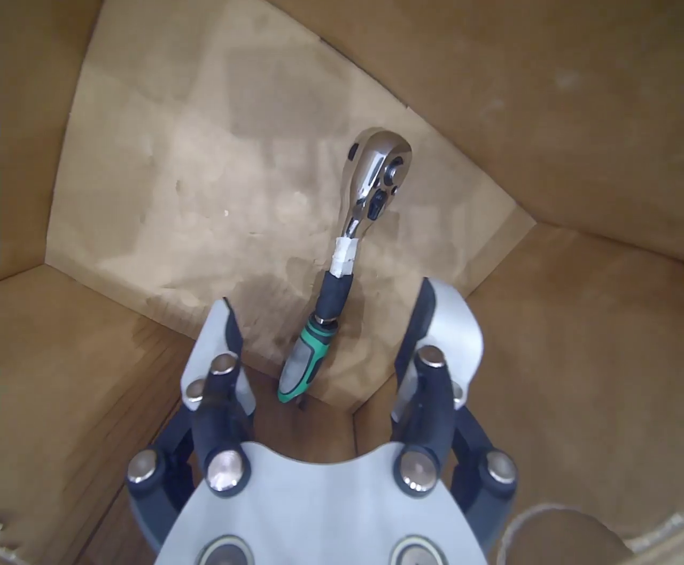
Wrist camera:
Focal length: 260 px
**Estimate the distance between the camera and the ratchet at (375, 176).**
0.134m

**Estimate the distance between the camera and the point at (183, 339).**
0.210m

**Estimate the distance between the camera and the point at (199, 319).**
0.204m

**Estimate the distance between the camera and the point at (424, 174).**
0.162m

